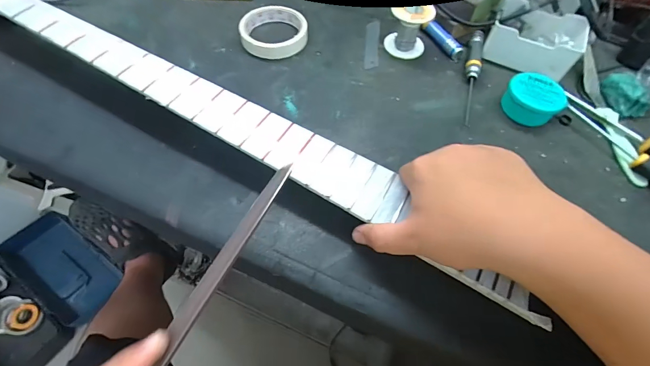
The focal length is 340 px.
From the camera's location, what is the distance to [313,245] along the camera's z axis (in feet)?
1.03

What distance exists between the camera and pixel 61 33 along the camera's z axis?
0.38 metres

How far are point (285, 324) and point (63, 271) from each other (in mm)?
679

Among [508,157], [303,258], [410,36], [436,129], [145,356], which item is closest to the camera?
[145,356]

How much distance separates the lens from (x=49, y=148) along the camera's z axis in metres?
0.37

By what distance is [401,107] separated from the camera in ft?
1.33

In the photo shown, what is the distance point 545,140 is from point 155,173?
1.443 feet

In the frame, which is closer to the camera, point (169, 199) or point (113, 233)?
point (169, 199)

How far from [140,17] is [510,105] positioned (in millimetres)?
511

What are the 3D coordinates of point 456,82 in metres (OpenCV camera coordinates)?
(0.167, -0.128, 0.427)

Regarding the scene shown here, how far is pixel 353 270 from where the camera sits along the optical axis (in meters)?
0.30

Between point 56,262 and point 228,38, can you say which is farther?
point 56,262

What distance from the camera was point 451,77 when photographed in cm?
43.2

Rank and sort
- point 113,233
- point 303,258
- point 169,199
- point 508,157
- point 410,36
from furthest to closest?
point 113,233
point 410,36
point 169,199
point 303,258
point 508,157

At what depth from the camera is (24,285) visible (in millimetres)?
967

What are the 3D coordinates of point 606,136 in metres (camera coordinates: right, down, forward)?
(0.327, -0.054, 0.390)

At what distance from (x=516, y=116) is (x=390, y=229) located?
247mm

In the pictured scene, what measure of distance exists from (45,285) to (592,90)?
134.2cm

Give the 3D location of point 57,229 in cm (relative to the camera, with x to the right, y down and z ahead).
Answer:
(-85.0, 14.9, 106.6)

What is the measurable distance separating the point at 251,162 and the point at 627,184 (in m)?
0.40

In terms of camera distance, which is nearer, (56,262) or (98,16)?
(98,16)

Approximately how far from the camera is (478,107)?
41.1 centimetres

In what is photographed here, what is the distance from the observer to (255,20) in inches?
18.63
